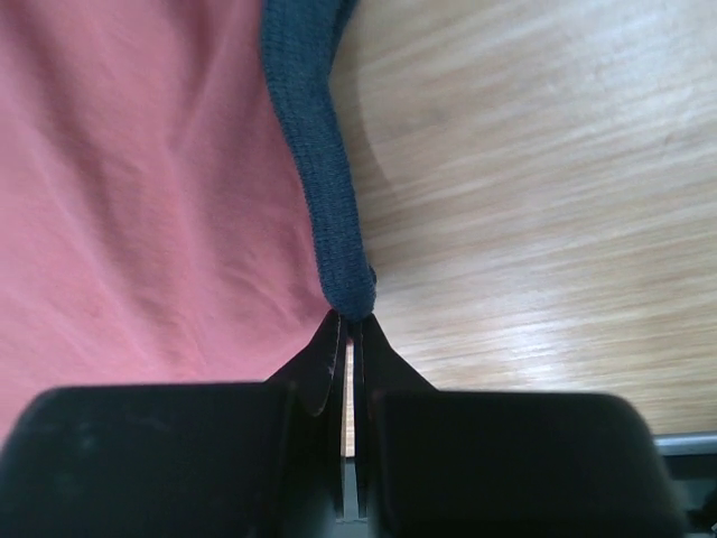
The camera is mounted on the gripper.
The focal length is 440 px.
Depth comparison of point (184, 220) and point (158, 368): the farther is point (158, 368).
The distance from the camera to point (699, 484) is 7 inches.
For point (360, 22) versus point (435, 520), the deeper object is point (360, 22).
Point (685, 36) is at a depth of 4 inches.
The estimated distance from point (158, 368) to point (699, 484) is 10 inches.
